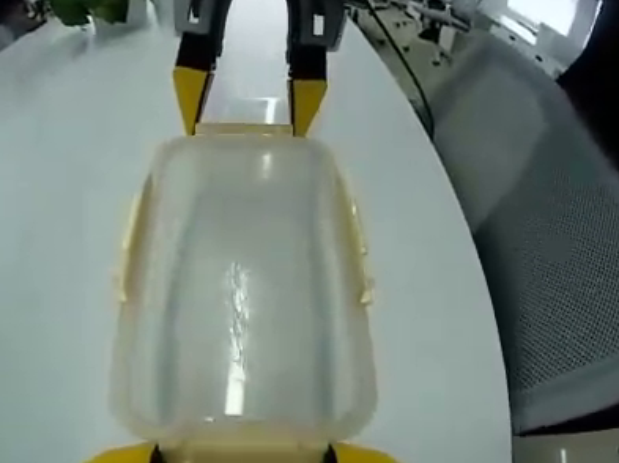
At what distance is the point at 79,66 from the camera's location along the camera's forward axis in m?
0.485

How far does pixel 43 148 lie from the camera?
1.054 feet

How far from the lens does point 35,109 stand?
0.386 metres

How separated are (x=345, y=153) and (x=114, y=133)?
0.272m

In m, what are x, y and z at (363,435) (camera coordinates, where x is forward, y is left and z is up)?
(0.184, -0.039, -0.128)

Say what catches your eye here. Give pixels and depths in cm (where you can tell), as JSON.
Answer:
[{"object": "clear plastic food container", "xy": [241, 301]}, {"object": "white tabletop", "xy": [0, 301], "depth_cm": 19.4}]

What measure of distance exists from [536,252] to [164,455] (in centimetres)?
33.9

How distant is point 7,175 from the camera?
0.947ft

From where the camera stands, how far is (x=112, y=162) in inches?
12.19

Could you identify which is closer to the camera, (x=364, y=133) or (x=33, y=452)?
(x=33, y=452)

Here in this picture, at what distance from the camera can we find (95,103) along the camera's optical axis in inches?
15.37

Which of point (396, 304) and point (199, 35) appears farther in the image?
point (396, 304)

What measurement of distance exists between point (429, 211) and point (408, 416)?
197 mm

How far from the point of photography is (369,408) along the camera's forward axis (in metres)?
0.185

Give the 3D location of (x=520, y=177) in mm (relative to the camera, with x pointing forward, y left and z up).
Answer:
(312, -234, 69)

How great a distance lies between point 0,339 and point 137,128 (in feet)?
0.914

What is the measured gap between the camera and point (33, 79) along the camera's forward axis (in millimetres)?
467

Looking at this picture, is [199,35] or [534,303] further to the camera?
[534,303]
